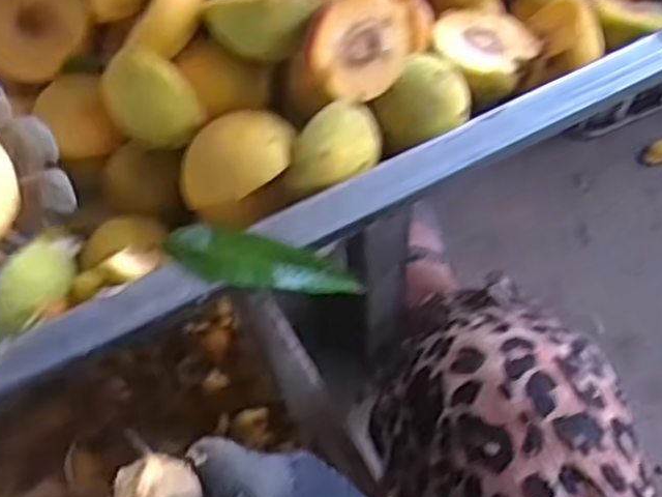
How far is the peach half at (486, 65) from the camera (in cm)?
44.2
